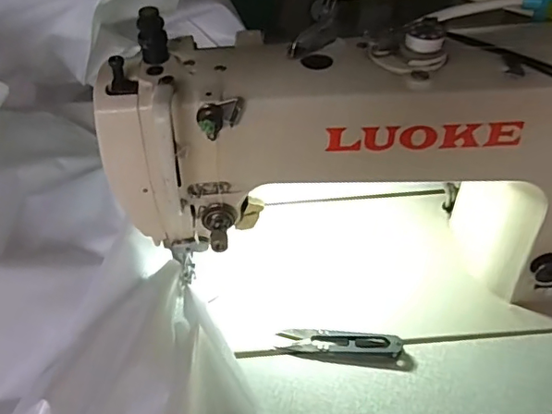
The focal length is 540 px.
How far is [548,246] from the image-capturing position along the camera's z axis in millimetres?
447

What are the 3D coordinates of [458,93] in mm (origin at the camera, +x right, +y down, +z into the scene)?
(115, -71, 348)

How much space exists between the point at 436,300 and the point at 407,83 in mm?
239

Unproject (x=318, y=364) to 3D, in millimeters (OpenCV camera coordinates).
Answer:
(35, 129, 445)

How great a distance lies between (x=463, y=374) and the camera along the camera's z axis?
1.449ft

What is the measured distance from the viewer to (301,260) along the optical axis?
552 mm

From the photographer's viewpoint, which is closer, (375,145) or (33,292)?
(375,145)

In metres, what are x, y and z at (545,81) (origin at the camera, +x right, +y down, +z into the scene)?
(0.167, -0.078, 0.348)

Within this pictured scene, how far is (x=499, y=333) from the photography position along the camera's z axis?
1.542ft

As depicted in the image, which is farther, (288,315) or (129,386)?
(288,315)

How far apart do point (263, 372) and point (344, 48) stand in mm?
258

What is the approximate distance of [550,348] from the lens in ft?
1.495

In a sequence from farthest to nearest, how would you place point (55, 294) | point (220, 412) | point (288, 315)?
point (288, 315), point (55, 294), point (220, 412)

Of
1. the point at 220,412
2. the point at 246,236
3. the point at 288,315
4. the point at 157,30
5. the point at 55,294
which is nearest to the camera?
the point at 157,30

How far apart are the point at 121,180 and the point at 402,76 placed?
0.649 feet

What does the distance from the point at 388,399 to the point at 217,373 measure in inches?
5.29

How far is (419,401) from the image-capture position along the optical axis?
1.390 ft

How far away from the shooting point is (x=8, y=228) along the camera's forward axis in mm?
478

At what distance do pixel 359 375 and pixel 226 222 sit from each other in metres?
0.167

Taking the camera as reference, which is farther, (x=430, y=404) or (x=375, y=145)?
(x=430, y=404)

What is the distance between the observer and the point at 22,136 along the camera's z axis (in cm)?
56.4

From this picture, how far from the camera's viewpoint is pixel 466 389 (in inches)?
17.02

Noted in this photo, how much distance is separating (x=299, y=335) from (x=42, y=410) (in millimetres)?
209
